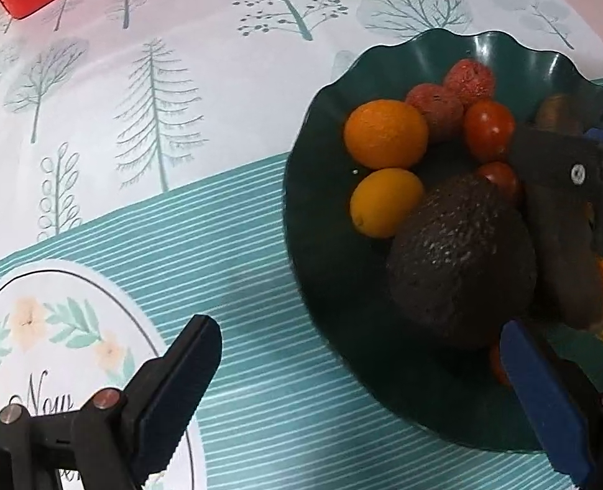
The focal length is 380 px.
Taking depth into account, the spot at <550, 58> and the spot at <292, 9> are 7.7 inches apart.
The additional distance from the camera to the spot at <550, 58>, beyond the spot at <481, 449>, is 2.5 inches.
Seen from the camera, the spot at <268, 398> lies at a depth of 6.6 inches.
